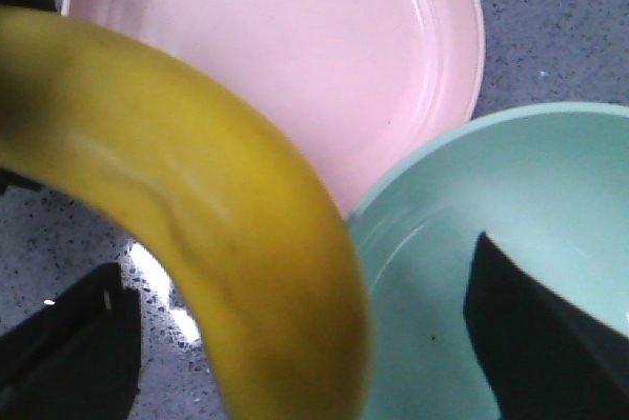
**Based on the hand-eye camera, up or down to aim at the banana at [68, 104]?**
up

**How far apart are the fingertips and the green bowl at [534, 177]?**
about 5.6 in

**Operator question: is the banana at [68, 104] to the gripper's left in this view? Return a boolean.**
true

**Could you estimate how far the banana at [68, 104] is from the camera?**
about 4.2 in

